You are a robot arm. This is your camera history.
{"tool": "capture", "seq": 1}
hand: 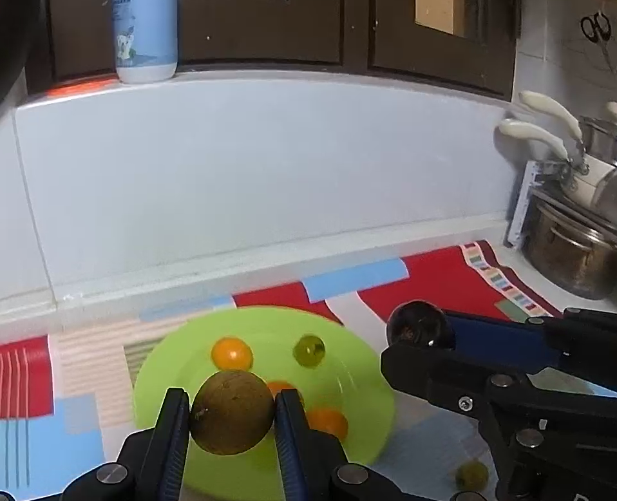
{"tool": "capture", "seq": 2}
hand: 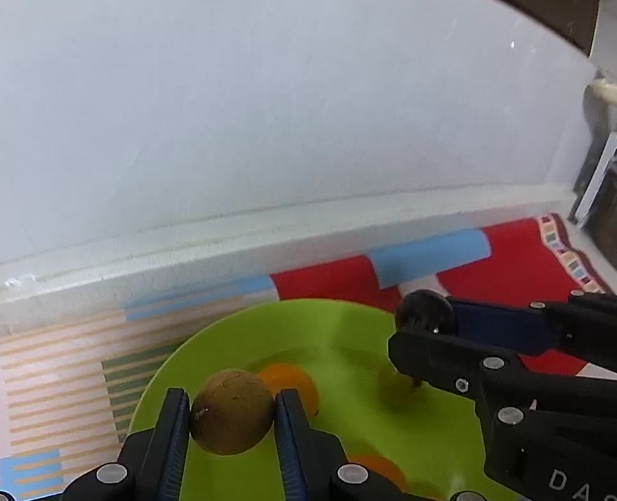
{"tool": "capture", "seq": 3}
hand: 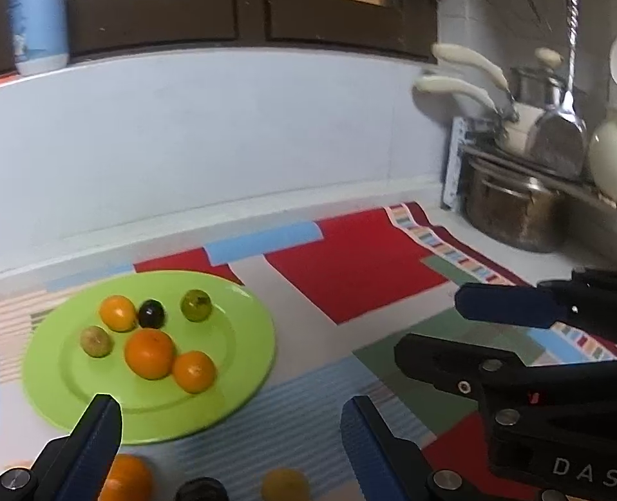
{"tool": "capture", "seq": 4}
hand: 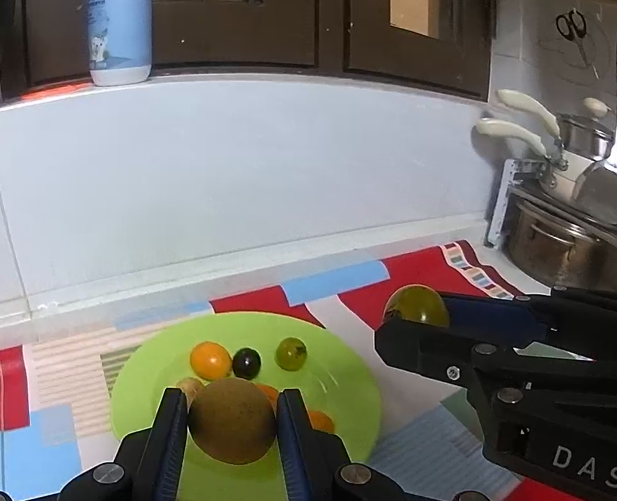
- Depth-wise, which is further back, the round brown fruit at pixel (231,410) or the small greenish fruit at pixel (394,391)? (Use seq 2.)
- The small greenish fruit.
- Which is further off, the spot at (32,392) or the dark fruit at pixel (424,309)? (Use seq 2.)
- The spot at (32,392).
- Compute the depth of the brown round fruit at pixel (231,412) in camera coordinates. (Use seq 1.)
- 10.3 cm.
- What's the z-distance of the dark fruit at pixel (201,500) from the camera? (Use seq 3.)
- 17.6 cm.
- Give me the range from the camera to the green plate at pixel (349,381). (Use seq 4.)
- 32.6 cm.
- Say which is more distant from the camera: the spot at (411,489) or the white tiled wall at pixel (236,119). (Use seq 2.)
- The white tiled wall at pixel (236,119).
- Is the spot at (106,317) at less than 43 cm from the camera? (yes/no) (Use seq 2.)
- Yes.
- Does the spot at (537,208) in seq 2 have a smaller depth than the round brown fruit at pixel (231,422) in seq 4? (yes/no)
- No.
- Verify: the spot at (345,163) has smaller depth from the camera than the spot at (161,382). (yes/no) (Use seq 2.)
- No.
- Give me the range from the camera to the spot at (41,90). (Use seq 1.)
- 30.2 cm.
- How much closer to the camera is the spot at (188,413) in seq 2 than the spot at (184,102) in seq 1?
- 23.0 cm.
